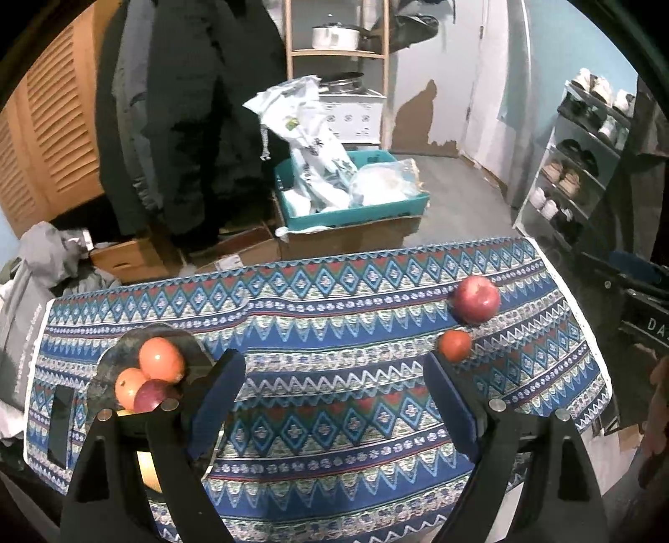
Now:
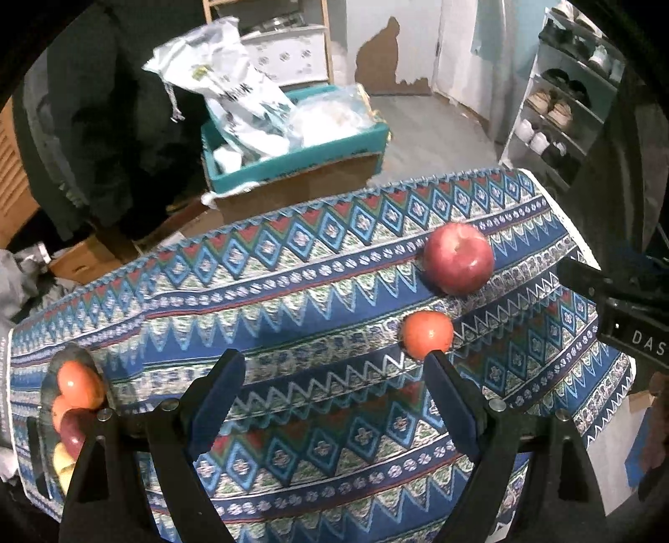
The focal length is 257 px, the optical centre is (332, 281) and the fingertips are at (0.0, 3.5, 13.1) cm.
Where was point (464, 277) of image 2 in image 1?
[480, 311]
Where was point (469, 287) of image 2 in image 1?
[482, 318]
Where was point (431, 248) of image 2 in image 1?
[460, 291]
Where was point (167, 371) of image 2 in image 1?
[270, 355]
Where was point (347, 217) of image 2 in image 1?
[404, 265]
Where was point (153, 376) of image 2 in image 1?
[256, 358]
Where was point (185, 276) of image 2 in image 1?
[285, 288]
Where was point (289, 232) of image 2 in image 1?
[365, 270]
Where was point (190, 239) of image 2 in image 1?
[287, 262]
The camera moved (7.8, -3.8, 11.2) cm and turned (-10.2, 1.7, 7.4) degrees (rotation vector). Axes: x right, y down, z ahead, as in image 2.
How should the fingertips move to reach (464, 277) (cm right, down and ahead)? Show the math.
In image 1: (480, 311)
Lens distortion: too large to triangulate
Depth ~ 20.9 cm
Right of the camera ~ 11.8 cm
Down from the camera ~ -0.4 cm
Offset = (right, down, depth) - fingertips = (11.8, -0.4, 20.9) - (0.0, 3.5, 13.1) = (11.8, -3.9, 7.8) cm
Between the fingers? no
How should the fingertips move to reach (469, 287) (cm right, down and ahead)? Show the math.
In image 1: (482, 318)
Lens distortion: too large to triangulate
Depth ~ 21.4 cm
Right of the camera ~ 12.6 cm
Down from the camera ~ 0.5 cm
Offset = (right, down, depth) - fingertips = (12.6, 0.5, 21.4) - (0.0, 3.5, 13.1) = (12.6, -3.0, 8.3) cm
Between the fingers? no
